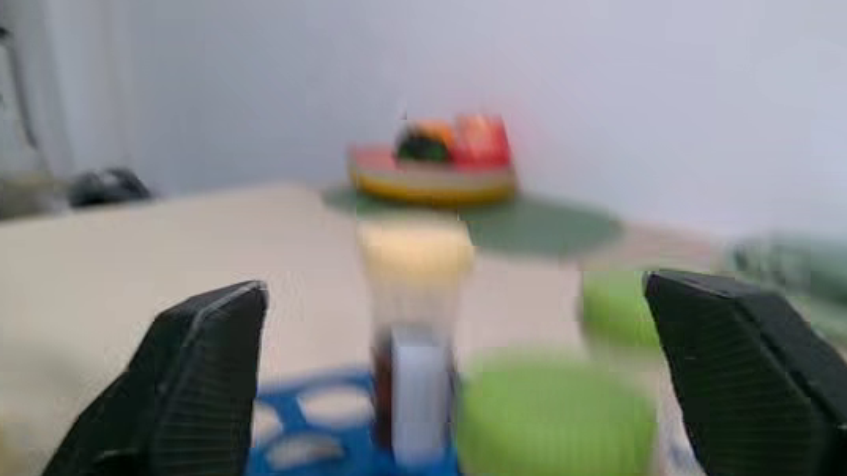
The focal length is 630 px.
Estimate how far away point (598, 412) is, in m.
0.102
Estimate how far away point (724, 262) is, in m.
0.485
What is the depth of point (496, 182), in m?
0.691
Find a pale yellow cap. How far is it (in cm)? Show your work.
Location: (404, 248)
Opposite edges: (361, 249), (473, 249)
Size in pixels = 473 - 361 = 112 px
Real size ≈ 3.4 cm
Distance = focal length * real size / size in pixels = 630 * 3.4 / 112 = 19.1 cm
